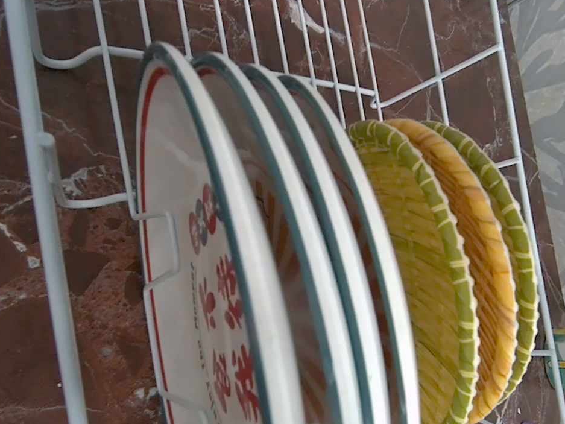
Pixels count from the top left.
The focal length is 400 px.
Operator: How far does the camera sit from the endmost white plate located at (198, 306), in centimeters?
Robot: ~16.8 centimeters.
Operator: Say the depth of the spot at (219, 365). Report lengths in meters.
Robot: ~0.154 meters.
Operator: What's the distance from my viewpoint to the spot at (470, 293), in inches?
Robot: ~5.4 inches.
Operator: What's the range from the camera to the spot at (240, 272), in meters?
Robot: ~0.073 meters.
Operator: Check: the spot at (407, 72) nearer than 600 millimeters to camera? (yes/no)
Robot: Yes.
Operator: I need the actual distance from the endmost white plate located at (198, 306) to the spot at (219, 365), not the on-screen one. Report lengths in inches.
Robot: ~1.0 inches.
